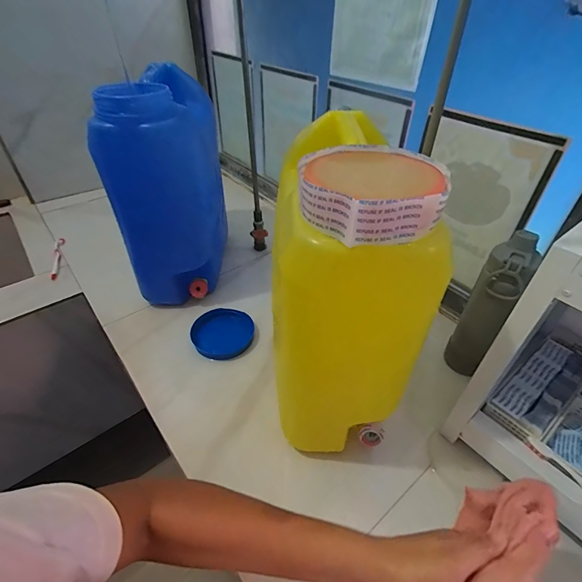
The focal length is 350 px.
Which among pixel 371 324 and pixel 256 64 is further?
pixel 256 64

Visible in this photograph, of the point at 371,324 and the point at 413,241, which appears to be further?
the point at 371,324

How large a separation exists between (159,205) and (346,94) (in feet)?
1.655

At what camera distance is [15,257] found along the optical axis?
1.102 metres

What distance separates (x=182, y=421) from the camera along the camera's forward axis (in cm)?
57.8

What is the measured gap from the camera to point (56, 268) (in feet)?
2.874

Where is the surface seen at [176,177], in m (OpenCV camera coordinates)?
(-0.225, -0.222, 0.683)

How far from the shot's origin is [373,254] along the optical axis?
291 mm

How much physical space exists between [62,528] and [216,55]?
130.3 cm

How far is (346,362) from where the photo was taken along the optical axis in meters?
0.367

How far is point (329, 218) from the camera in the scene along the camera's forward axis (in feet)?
0.935

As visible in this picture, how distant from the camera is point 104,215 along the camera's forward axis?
116.7 cm

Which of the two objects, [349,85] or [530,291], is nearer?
[530,291]

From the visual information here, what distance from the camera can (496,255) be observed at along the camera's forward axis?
52.6 centimetres

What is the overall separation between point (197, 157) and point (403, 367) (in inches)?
21.29

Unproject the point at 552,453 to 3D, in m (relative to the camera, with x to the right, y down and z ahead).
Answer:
(0.336, 0.209, 0.447)

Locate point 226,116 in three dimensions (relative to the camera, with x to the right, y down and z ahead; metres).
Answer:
(-0.244, -0.660, 1.316)

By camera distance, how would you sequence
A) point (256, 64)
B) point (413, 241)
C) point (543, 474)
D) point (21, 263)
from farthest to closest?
1. point (21, 263)
2. point (256, 64)
3. point (543, 474)
4. point (413, 241)

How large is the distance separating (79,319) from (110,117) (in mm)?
502

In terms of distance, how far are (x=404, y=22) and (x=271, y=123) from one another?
532 millimetres

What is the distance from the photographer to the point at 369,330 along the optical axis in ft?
1.116

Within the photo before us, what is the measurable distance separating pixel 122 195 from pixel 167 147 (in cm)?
14.1

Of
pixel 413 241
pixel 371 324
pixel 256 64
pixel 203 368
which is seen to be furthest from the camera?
pixel 256 64
